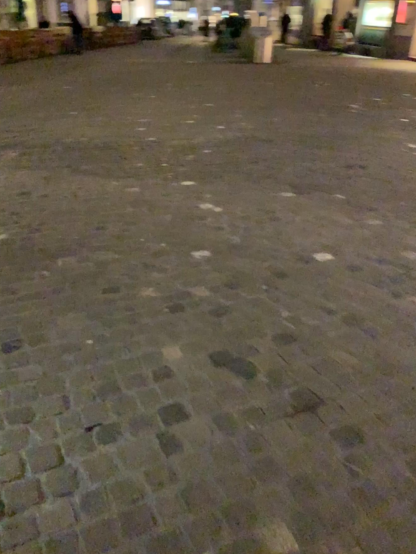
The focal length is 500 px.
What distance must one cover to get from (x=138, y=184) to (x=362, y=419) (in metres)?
2.82

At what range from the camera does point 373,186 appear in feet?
13.0

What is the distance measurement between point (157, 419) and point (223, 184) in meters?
2.63

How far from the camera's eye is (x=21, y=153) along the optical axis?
481 cm

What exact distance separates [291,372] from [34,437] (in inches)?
37.5

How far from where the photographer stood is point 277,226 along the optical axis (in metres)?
3.24

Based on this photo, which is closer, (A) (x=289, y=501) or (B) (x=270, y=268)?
(A) (x=289, y=501)

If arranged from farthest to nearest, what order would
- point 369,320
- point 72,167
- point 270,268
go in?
point 72,167, point 270,268, point 369,320

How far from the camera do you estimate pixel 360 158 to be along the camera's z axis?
4.64m

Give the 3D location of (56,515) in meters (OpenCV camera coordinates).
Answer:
(-0.42, 0.65, 1.38)

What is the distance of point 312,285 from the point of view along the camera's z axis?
2.56m

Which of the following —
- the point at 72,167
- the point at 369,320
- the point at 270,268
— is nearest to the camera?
the point at 369,320

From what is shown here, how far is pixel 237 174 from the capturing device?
423 centimetres

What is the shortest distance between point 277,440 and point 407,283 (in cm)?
135

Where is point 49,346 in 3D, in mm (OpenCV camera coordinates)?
(-659, 288, 2079)

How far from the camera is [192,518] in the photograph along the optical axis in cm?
138

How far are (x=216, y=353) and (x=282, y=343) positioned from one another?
11.3 inches

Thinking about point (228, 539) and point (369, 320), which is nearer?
point (228, 539)

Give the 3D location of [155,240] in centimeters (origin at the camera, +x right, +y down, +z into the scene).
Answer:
(-32, -22, 305)

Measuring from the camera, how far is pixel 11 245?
2.99 m

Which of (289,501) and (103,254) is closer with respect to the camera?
(289,501)

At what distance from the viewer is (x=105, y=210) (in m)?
3.51

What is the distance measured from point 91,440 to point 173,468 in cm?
29
